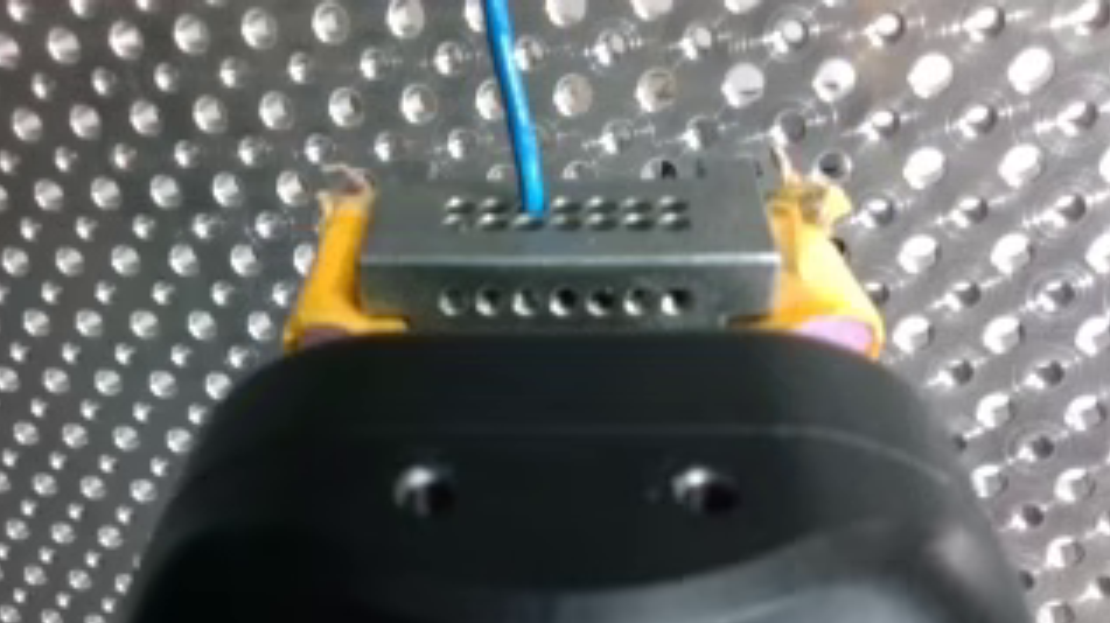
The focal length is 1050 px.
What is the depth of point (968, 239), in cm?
24.4
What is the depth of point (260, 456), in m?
0.08
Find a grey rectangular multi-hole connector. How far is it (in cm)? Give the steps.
Pixel: (646, 253)
Opposite edges: (364, 266), (776, 243)
Size in the image = sqrt((776 - 364)^2 + (266 - 243)^2) = 413 px
True size ≈ 4.8 cm
Depth = focal length * true size / size in the image = 1050 * 4.8 / 413 = 12.2 cm
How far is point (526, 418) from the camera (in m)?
0.08
